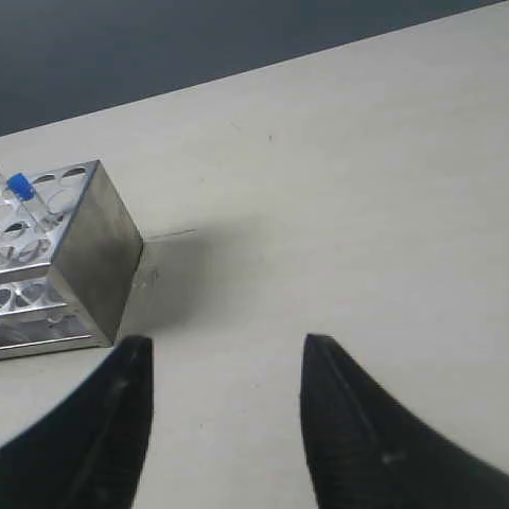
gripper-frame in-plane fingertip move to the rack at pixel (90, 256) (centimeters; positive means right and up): (-9, -7)
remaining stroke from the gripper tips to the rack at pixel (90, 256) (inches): 9
